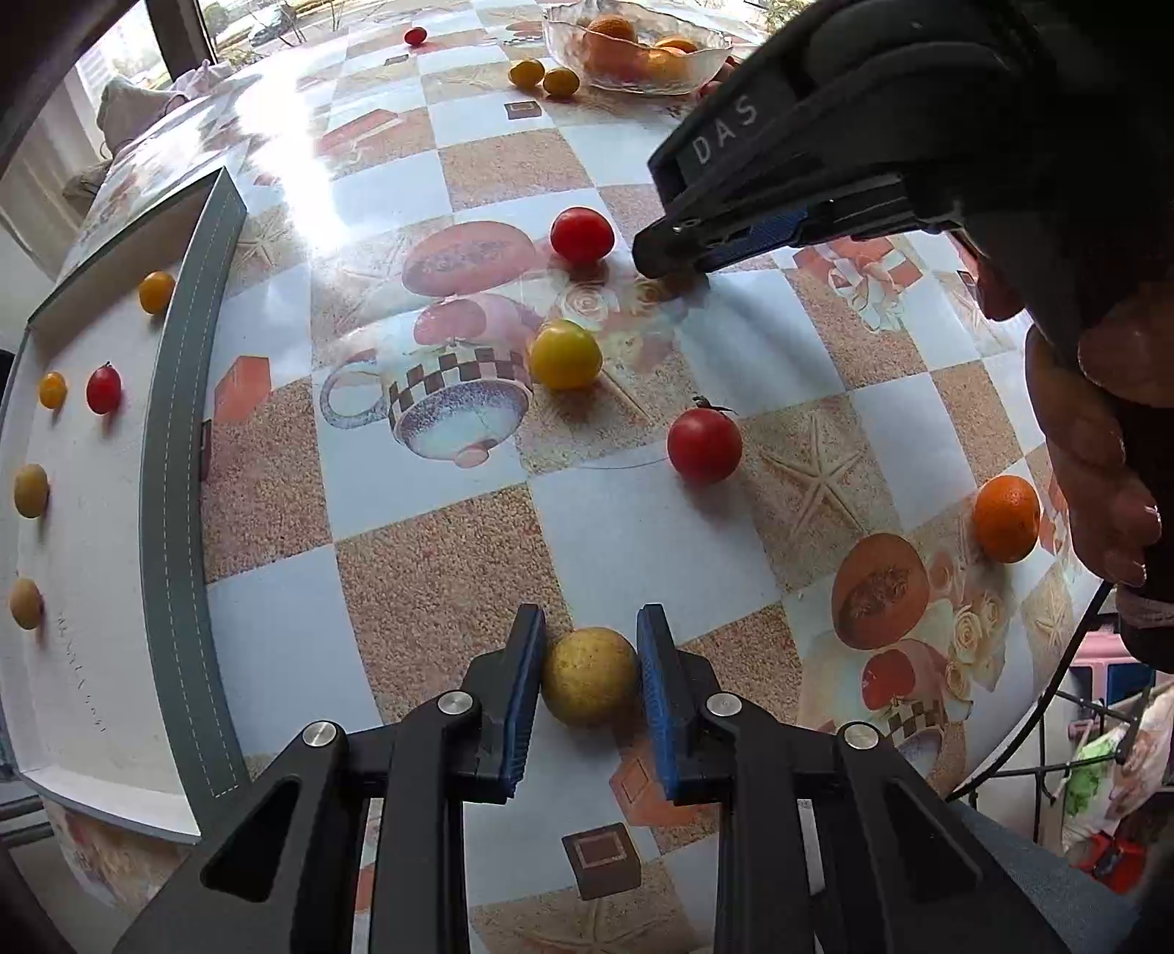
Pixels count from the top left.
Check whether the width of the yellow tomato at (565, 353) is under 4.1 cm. Yes
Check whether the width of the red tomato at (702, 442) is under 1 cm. No
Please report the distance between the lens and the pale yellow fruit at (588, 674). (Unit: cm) 10.2 cm
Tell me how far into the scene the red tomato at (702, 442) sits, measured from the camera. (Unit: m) 0.129 m
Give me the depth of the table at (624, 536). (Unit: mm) 138 mm
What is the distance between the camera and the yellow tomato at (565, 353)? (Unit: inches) 5.2 in
